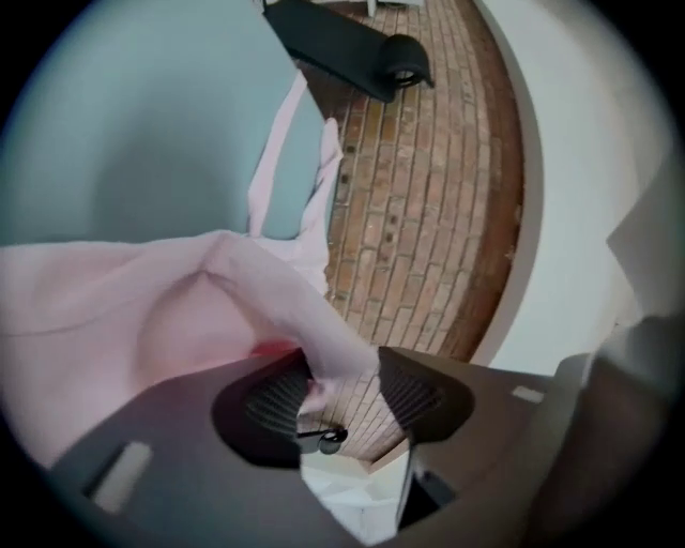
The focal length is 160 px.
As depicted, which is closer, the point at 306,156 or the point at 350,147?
the point at 306,156

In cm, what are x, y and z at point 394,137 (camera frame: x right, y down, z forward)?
(18.0, -45.0, 43.9)

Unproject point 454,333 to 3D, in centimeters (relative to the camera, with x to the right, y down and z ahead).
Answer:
(45.0, 25.0, 54.3)

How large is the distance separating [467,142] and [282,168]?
0.638 metres

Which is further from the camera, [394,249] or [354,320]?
[354,320]

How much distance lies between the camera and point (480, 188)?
42.2 centimetres

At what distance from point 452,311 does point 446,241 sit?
10.44 inches

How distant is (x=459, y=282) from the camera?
19.73 inches

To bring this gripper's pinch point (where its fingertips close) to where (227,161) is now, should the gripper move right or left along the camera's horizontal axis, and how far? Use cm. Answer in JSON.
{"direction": "left", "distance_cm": 12.0}

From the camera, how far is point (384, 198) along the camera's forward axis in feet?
1.611

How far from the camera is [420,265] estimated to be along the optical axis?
51.7 centimetres

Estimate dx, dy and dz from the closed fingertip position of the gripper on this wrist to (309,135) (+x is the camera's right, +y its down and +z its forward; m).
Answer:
(-0.068, -0.316, 0.146)

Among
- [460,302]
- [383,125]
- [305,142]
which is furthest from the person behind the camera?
[460,302]

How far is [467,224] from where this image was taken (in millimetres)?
457

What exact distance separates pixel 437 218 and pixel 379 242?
0.691 ft

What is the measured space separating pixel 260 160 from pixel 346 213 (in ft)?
1.241

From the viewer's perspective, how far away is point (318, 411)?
79.1cm

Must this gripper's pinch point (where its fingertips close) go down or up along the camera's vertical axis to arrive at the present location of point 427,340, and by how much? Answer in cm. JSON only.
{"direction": "down", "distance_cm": 22.6}

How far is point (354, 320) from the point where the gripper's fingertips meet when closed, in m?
0.513

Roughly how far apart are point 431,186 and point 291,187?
45.4 centimetres

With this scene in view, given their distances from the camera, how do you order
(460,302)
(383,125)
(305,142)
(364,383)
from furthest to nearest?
1. (364,383)
2. (460,302)
3. (383,125)
4. (305,142)

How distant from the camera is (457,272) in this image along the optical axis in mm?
496

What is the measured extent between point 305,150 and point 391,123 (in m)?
0.405

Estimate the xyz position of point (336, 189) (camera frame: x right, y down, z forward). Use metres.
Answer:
(-0.015, -0.271, 0.509)

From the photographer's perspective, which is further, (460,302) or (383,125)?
(460,302)

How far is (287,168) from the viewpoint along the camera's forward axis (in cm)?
22.7

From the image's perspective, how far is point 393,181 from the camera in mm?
474
